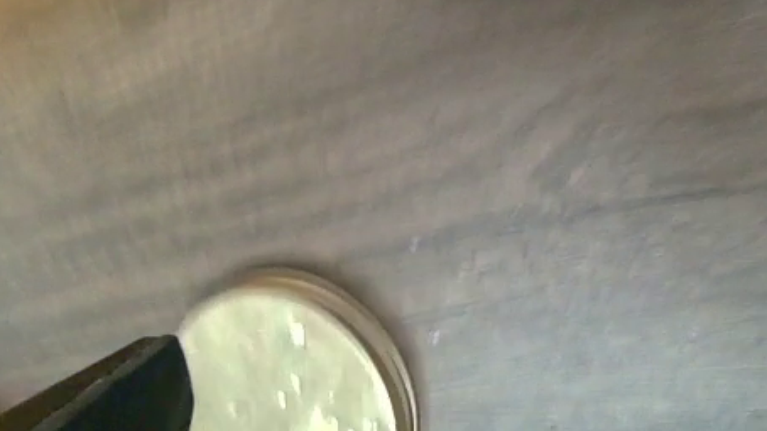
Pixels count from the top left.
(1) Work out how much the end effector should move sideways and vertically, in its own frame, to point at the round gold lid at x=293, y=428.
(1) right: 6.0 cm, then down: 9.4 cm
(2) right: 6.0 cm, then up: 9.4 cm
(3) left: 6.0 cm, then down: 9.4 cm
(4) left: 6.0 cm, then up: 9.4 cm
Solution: (3) left: 6.0 cm, then down: 9.4 cm
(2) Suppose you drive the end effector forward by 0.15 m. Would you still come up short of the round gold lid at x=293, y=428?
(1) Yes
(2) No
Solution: (2) No
